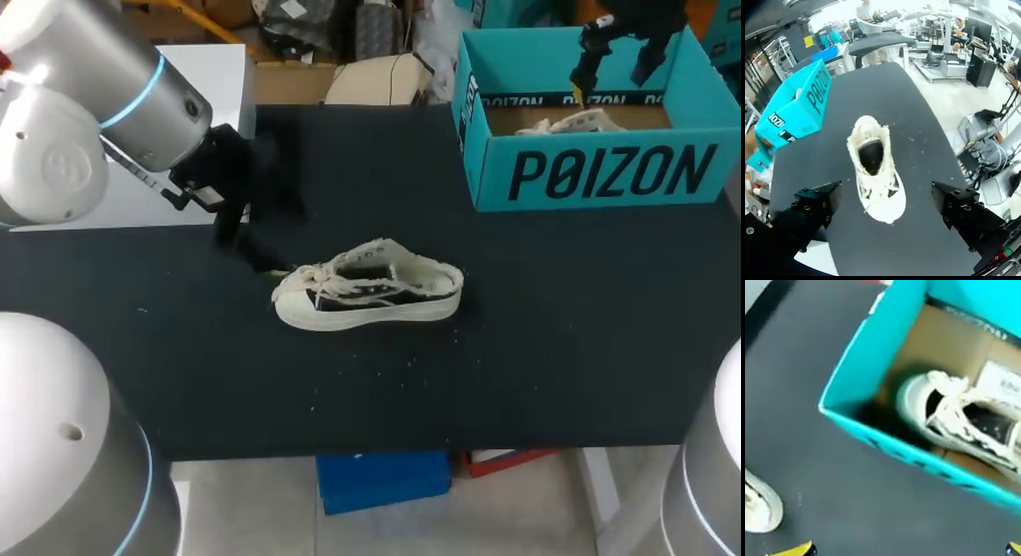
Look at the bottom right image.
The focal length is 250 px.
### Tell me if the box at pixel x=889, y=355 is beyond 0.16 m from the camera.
yes

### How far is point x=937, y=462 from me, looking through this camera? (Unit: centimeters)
Depth: 21.8 cm.

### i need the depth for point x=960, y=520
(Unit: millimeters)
I'd estimate 344 mm.

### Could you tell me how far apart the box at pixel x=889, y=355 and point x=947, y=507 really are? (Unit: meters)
Estimated: 0.244 m.

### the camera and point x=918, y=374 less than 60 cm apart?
yes

